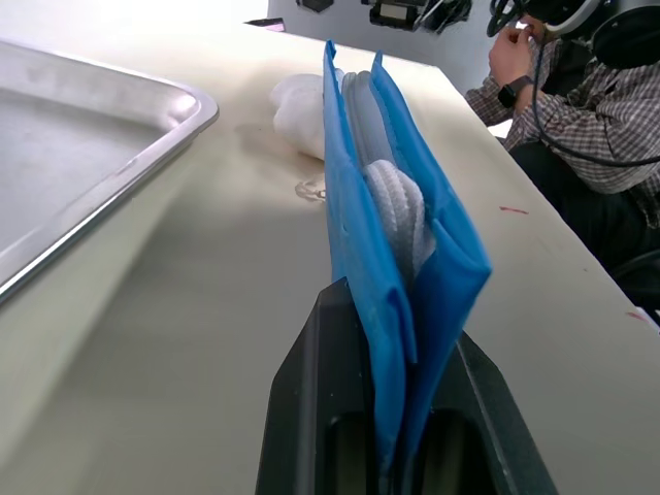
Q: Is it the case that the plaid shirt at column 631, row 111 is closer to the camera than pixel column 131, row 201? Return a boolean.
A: false
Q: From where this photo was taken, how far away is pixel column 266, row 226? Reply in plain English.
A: Pixel column 266, row 226 appears at a camera distance of 197 millimeters.
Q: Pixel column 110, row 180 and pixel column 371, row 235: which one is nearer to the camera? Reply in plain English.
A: Between pixel column 110, row 180 and pixel column 371, row 235, the one more in the foreground is pixel column 371, row 235.
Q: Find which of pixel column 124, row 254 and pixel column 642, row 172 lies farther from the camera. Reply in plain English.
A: From the camera's viewpoint, the farther of pixel column 124, row 254 and pixel column 642, row 172 is pixel column 642, row 172.
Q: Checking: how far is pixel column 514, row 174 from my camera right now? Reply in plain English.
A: Measured from the camera, pixel column 514, row 174 is 331 millimeters away.
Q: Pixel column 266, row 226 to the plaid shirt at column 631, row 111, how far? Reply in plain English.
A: The straight-line distance between pixel column 266, row 226 and the plaid shirt at column 631, row 111 is 766 millimeters.
